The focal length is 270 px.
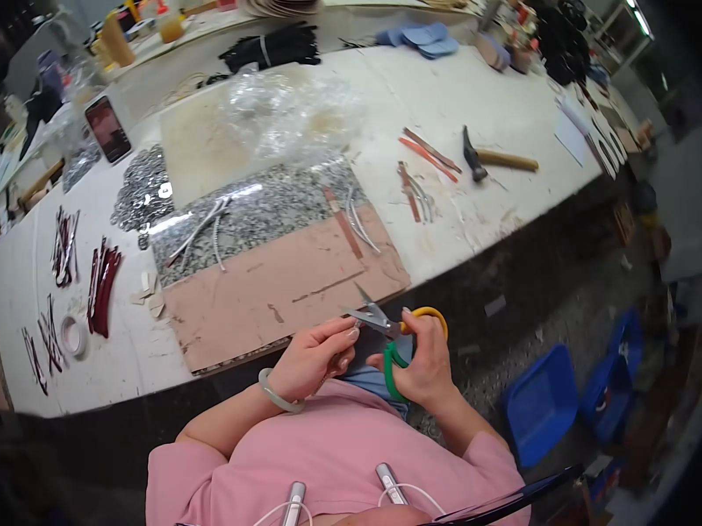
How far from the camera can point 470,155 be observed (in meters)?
0.508

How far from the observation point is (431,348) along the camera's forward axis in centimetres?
31.2

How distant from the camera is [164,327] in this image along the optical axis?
37.6 centimetres

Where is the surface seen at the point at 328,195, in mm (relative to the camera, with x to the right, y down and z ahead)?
(-36, -110, 433)

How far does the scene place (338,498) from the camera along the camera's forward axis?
0.167 m

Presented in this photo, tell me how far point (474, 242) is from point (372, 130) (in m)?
0.297

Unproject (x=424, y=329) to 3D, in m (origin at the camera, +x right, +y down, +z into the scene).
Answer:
(0.090, 0.081, 0.315)

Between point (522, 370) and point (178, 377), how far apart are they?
1.567m

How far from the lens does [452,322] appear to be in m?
1.154

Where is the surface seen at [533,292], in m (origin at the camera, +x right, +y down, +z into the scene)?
(1.017, 0.161, 1.251)

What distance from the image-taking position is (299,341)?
0.963ft

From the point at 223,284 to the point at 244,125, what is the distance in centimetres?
29.5

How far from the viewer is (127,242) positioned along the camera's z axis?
38.8 centimetres

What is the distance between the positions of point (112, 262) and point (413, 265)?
1.881ft

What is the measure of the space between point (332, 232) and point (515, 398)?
121.8 cm

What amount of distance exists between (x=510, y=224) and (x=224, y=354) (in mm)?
595

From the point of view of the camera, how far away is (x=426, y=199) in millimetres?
487

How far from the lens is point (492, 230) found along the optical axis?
49.5 centimetres
